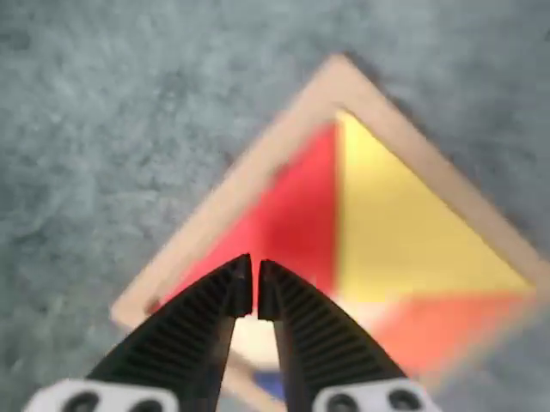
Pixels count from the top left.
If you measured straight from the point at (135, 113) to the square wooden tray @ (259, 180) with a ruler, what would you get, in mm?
46 millimeters.
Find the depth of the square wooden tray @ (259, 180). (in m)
0.129 meters.
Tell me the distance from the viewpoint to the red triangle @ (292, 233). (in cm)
13.7 centimeters.
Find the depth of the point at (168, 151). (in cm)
13.3 centimeters.
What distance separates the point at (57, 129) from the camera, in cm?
12.9 centimeters.
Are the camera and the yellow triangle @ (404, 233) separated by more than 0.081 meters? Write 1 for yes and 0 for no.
1
